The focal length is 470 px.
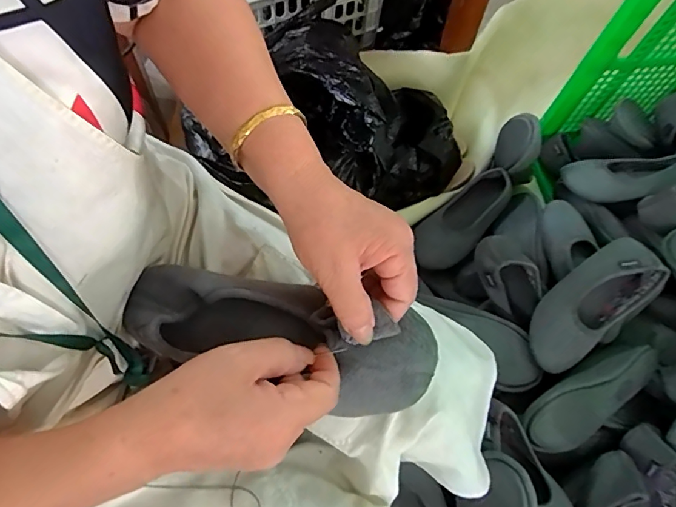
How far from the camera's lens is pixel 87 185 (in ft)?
0.814

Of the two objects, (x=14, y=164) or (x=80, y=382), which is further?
(x=80, y=382)

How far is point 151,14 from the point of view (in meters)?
0.322

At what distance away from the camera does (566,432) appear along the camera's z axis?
668 mm

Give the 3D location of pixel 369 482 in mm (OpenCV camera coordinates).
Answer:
(26, 192, 392)

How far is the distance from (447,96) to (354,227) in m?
0.643

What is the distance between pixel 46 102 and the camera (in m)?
0.207

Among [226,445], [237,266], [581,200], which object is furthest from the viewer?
[581,200]

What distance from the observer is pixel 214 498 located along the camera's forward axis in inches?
13.51

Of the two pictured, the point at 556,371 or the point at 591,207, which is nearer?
the point at 556,371

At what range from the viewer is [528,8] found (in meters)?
1.070

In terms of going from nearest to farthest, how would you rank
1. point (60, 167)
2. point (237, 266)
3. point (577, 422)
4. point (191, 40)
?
point (60, 167) → point (191, 40) → point (237, 266) → point (577, 422)

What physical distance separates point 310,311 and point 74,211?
17.0cm

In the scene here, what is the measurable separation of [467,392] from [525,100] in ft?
3.571

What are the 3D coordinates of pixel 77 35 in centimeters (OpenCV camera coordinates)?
(-12.0, -10.0, 21.5)

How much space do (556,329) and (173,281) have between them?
1.848 ft

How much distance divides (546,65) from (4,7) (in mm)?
1199

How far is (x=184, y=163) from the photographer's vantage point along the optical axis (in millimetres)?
448

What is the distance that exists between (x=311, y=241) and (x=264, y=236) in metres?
0.135

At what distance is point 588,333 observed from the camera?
2.220 ft

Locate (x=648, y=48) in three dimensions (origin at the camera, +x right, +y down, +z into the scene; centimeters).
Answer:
(52.3, -34.5, 79.1)

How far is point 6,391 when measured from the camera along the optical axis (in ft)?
0.730

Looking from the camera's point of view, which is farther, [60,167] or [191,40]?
[191,40]
